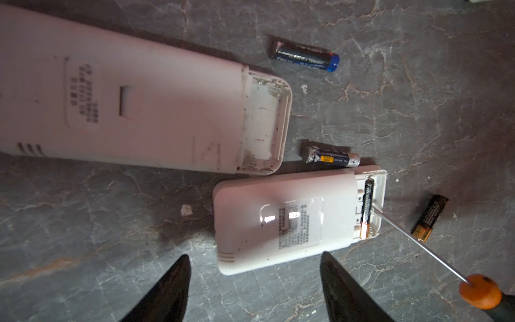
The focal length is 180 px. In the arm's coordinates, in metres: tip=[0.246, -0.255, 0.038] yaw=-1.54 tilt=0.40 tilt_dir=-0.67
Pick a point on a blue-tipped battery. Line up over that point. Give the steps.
Blue-tipped battery: pixel (287, 51)
Going straight down, the gripper lands at: (247, 248)
Offset right in the image: about 0.025 m
Offset up in the image: about 0.105 m
Image right, in the arm's axes = (cos(yaw), sin(yaw)) = (cos(-1.54), sin(-1.54)) = (0.031, -1.000)
Image up, in the arm's axes = (-sin(yaw), cos(yaw)) = (1.000, 0.031)
Move = offset right * image right + offset up * image up = 0.025 * (0.031, -1.000) + 0.105 * (1.000, 0.031) = (0.106, -0.022) m
New position = tip + move = (0.246, -0.255) + (0.106, -0.022) = (0.352, -0.277) m
Distance to move = sqrt(0.106^2 + (-0.022)^2) = 0.108 m
Lined up before moving (within 0.02 m)? 0.108 >= 0.02, so no
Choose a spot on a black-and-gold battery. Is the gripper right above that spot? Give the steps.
Black-and-gold battery: pixel (422, 229)
Going straight down, the gripper lands at: (247, 248)
Offset right in the image: about 0.165 m
Offset up in the image: about -0.019 m, ignoring height (the point only appears above the landing spot because of the viewpoint)
Image right, in the arm's axes = (cos(yaw), sin(yaw)) = (cos(-1.54), sin(-1.54)) = (0.031, -1.000)
Image up, in the arm's axes = (-sin(yaw), cos(yaw)) = (1.000, 0.031)
Move = offset right * image right + offset up * image up = 0.165 * (0.031, -1.000) + (-0.019) * (1.000, 0.031) = (-0.014, -0.166) m
New position = tip + move = (0.246, -0.255) + (-0.014, -0.166) = (0.232, -0.421) m
Distance to move = sqrt((-0.014)^2 + (-0.166)^2) = 0.167 m
Lined up (within 0.02 m)? 0.167 >= 0.02, so no
